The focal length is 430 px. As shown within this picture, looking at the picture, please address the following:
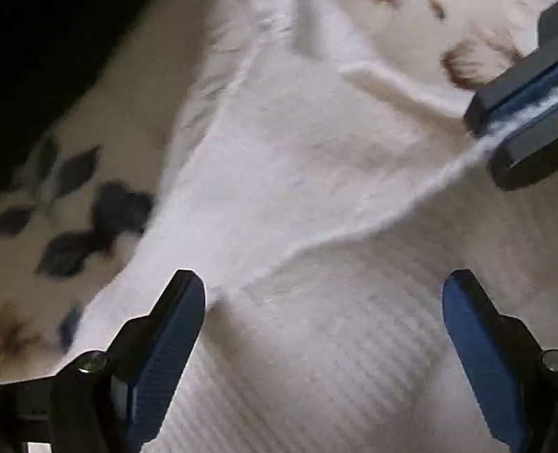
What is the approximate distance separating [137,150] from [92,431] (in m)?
0.12

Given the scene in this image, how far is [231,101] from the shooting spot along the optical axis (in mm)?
162

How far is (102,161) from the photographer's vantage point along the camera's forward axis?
162 millimetres

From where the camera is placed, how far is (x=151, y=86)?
167 millimetres

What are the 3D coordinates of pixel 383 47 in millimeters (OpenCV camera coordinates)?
(52, -89, 193)

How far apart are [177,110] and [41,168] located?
2.54 inches

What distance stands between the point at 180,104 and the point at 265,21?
54mm

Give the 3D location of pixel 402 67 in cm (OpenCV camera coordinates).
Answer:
(6.1, -7.9, 19.3)

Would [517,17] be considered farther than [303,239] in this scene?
Yes

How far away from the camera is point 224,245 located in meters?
0.15

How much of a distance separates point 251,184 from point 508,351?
0.342 ft

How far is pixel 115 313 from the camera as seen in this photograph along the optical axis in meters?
0.14

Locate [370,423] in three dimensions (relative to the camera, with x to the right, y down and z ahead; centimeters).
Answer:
(3.0, 7.0, 13.4)

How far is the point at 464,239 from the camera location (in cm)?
15.2

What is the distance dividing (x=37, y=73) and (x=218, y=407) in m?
0.14

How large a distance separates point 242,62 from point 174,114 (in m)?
0.04

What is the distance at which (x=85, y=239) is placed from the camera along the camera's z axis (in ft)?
0.52

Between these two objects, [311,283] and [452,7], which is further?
[452,7]

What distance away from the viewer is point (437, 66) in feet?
0.65

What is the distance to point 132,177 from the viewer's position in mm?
163
